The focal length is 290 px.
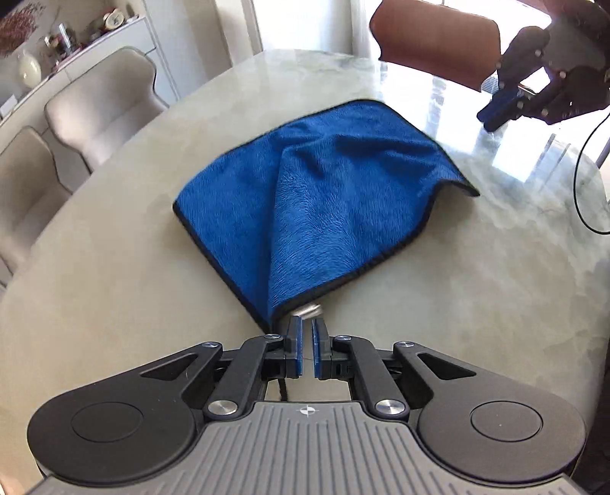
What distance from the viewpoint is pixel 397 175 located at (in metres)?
0.311

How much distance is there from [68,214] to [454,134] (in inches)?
26.63

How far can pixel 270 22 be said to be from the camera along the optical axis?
101.5cm

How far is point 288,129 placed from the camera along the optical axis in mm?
372

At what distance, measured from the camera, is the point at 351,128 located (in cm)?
37.3

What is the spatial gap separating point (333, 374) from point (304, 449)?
0.166ft

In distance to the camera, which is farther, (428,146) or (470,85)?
(470,85)

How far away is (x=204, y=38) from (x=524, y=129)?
142.2cm

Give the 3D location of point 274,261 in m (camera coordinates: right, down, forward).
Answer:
(-0.027, 0.003, 0.249)

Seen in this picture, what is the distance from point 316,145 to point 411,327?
24.0 centimetres

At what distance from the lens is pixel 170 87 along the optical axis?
42.36 inches

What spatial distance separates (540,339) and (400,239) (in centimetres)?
18.8

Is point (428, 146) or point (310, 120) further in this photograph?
point (310, 120)

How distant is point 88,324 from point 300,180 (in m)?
0.318

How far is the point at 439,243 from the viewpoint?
275mm

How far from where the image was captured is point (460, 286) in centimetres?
24.9

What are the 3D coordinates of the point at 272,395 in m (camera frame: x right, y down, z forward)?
(-0.028, 0.117, 0.221)

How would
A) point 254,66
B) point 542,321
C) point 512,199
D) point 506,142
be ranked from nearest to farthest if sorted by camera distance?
point 542,321
point 512,199
point 506,142
point 254,66

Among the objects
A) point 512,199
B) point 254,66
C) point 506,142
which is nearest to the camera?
point 512,199

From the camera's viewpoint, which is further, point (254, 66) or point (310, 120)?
point (254, 66)

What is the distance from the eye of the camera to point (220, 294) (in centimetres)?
27.5

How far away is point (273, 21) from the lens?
1.015m

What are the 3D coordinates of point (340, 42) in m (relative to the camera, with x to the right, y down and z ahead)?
(0.264, -1.624, 1.669)
